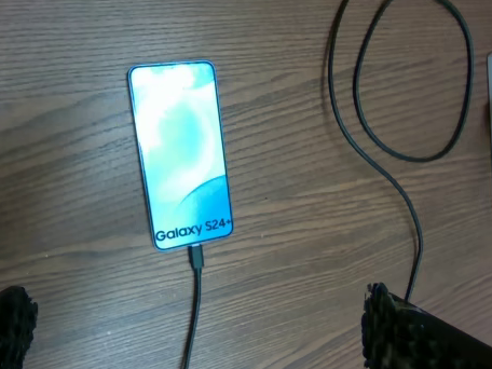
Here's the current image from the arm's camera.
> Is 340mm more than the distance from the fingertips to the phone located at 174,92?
yep
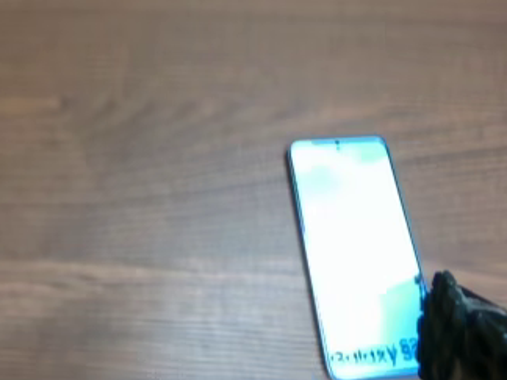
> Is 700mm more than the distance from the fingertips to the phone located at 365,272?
yep
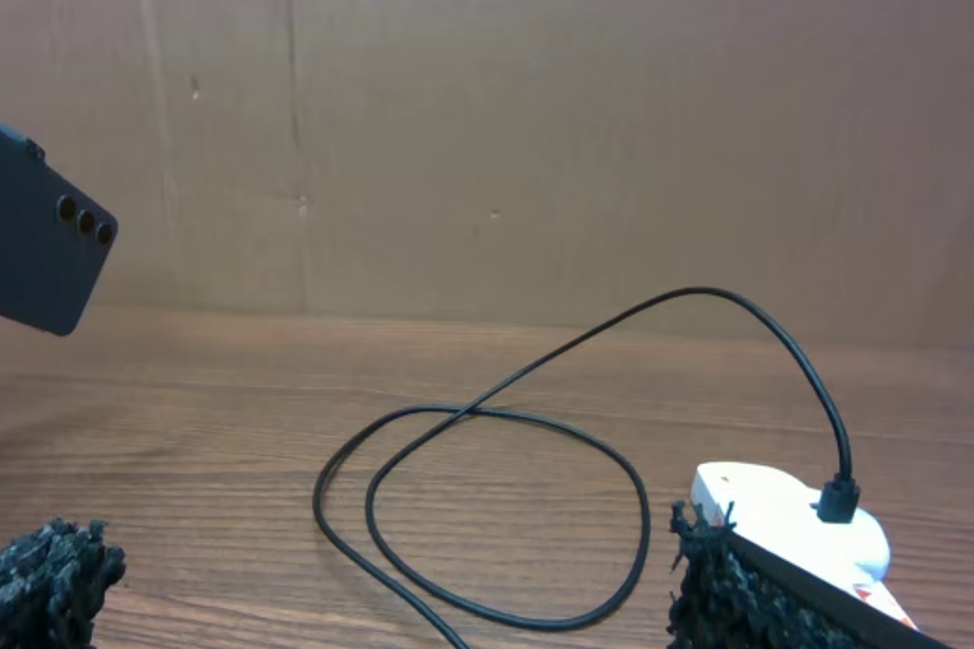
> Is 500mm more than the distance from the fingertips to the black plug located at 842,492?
yep
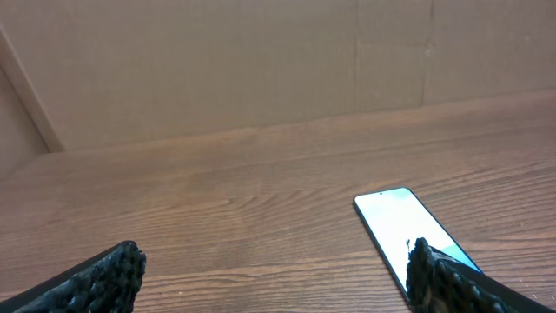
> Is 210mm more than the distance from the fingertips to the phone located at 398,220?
nope
